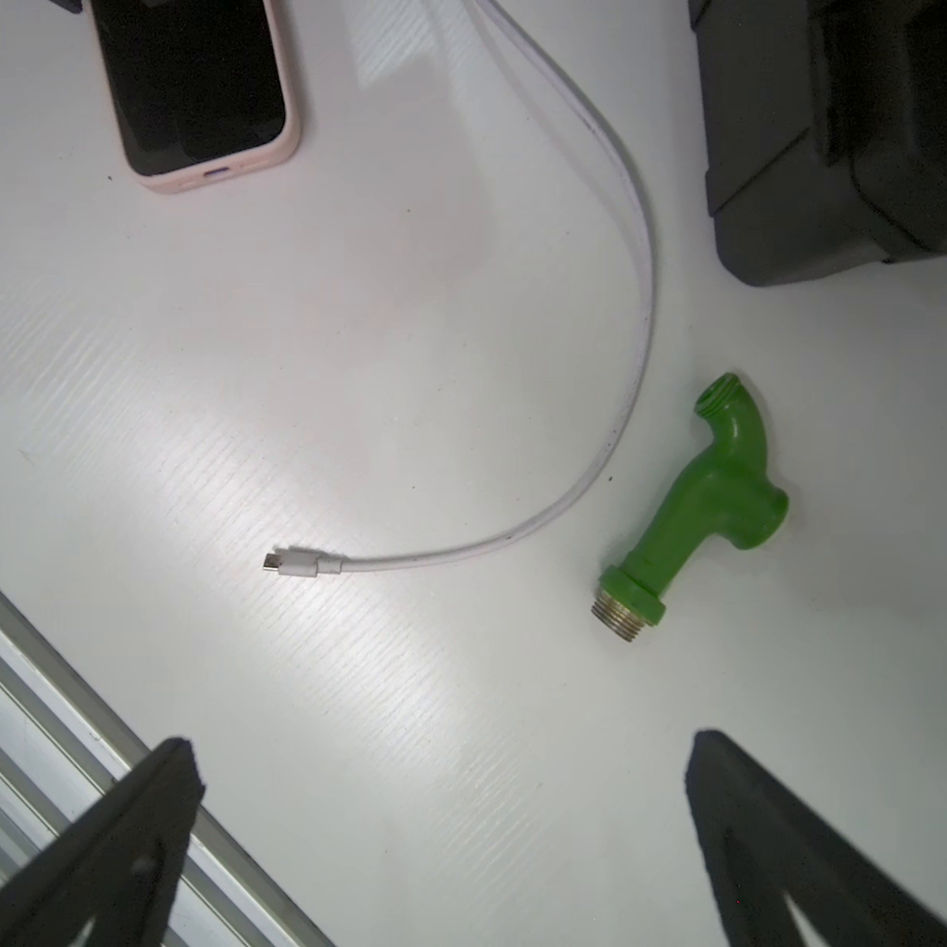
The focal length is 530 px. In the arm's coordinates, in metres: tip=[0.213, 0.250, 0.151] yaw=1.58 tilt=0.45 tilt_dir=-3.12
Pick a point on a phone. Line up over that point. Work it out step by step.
Phone: pixel (195, 61)
Going straight down, the gripper lands at: (442, 584)
Offset right in the image ≈ -0.104 m
Offset up in the image ≈ 0.205 m
Image right, in the arm's axes = (cos(yaw), sin(yaw)) = (cos(1.58), sin(1.58)) = (-0.009, 1.000)
Image up, in the arm's axes = (-sin(yaw), cos(yaw)) = (-1.000, -0.009)
Move = offset right × image right + offset up × image up = -0.104 × (-0.009, 1.000) + 0.205 × (-1.000, -0.009) = (-0.204, -0.106) m
New position = tip + move = (0.213, 0.250) + (-0.204, -0.106) = (0.009, 0.144) m
Distance to move = √((-0.204)² + (-0.106)²) = 0.230 m
Already lined up (within 0.02 m)? 0.230 ≥ 0.02, so no
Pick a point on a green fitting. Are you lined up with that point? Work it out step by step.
Green fitting: pixel (726, 501)
Going straight down, the gripper lands at: (442, 584)
Offset right in the image ≈ 0.110 m
Offset up in the image ≈ 0.037 m
Image right, in the arm's axes = (cos(yaw), sin(yaw)) = (cos(1.58), sin(1.58)) = (-0.009, 1.000)
Image up, in the arm's axes = (-sin(yaw), cos(yaw)) = (-1.000, -0.009)
Move = offset right × image right + offset up × image up = 0.110 × (-0.009, 1.000) + 0.037 × (-1.000, -0.009) = (-0.038, 0.110) m
New position = tip + move = (0.213, 0.250) + (-0.038, 0.110) = (0.175, 0.360) m
Distance to move = √((-0.038)² + 0.110²) = 0.116 m
Lined up (within 0.02 m)? 0.116 ≥ 0.02, so no
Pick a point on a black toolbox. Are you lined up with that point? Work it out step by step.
Black toolbox: pixel (915, 129)
Going straight down, the gripper lands at: (442, 584)
Offset right in the image ≈ 0.098 m
Offset up in the image ≈ 0.116 m
Image right, in the arm's axes = (cos(yaw), sin(yaw)) = (cos(1.58), sin(1.58)) = (-0.009, 1.000)
Image up, in the arm's axes = (-sin(yaw), cos(yaw)) = (-1.000, -0.009)
Move = offset right × image right + offset up × image up = 0.098 × (-0.009, 1.000) + 0.116 × (-1.000, -0.009) = (-0.117, 0.097) m
New position = tip + move = (0.213, 0.250) + (-0.117, 0.097) = (0.096, 0.347) m
Distance to move = √((-0.117)² + 0.097²) = 0.152 m
Lined up (within 0.02 m)? 0.152 ≥ 0.02, so no
